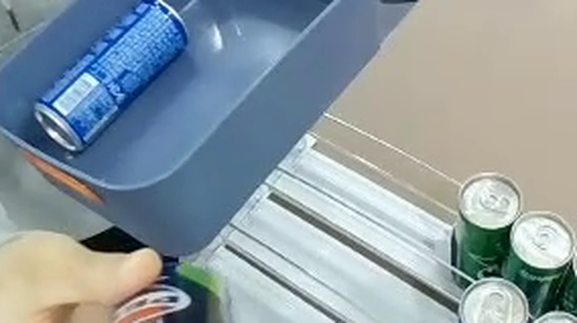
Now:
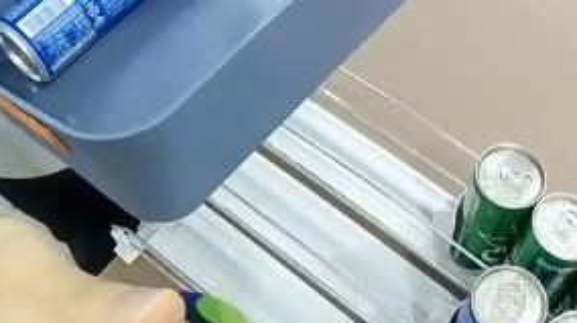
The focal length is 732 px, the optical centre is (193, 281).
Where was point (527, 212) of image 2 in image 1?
[506, 230]
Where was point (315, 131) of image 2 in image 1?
[327, 180]
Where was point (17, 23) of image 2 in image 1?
[53, 103]
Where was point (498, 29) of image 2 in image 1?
[488, 72]
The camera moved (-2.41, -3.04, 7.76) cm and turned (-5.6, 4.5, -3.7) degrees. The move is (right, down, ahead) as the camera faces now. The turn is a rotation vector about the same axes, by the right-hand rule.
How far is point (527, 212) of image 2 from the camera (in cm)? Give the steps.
In image 1: (506, 230)
Lens distortion: too large to triangulate
Depth ≈ 47.4 cm
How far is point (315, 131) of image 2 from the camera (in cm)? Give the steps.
In image 1: (327, 180)
Lens distortion: small
Corrected for the turn = (327, 180) rotated by (5.6, -4.5, 3.7) degrees = (279, 115)
Shift in x = 279 − 315 = -36 px
Pixels from centre = 279 − 193 = 86 px
Depth = (focal length × move right − pixels from centre × move ahead) ÷ shift = (732 × (-2.41) − 86 × 7.76) ÷ (-36) = (-1764.12 − 667.36) ÷ (-36) = -2431.48 ÷ (-36) = 67.5 cm
